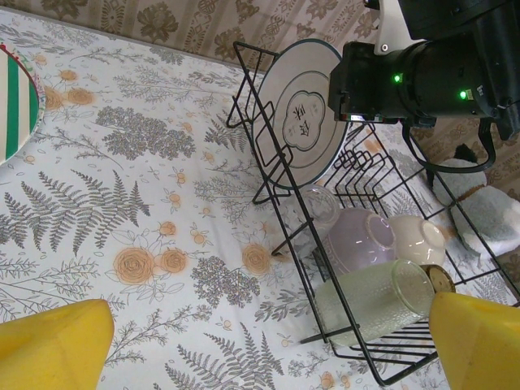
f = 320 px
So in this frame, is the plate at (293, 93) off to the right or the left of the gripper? right
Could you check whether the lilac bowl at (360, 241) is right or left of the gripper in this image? right
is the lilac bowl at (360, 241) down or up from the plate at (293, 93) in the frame down
